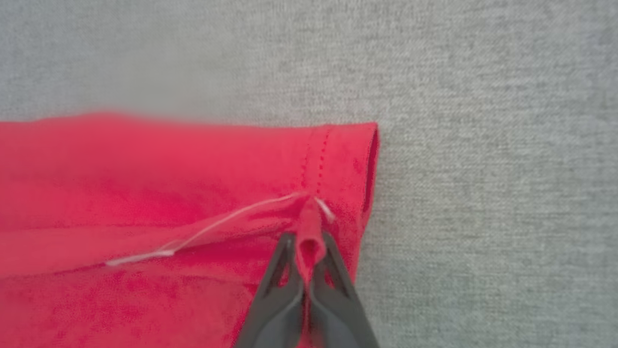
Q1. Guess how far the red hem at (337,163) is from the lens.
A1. 11.3 centimeters

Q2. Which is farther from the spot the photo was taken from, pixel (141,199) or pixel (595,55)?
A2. Pixel (141,199)

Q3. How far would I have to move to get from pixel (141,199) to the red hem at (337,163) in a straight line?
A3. 7.6 centimeters

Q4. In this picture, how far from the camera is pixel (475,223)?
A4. 11.3 centimeters

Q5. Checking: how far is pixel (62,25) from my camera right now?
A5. 16.0 centimeters

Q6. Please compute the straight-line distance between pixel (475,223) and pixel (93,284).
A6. 14.4 centimeters

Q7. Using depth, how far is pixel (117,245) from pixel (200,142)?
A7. 5.1 centimeters

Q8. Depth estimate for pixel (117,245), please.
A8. 13.3 centimeters

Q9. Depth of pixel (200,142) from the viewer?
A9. 12.8 centimeters

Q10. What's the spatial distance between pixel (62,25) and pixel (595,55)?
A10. 20.0 centimeters

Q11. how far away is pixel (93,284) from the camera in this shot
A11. 14.2 centimeters

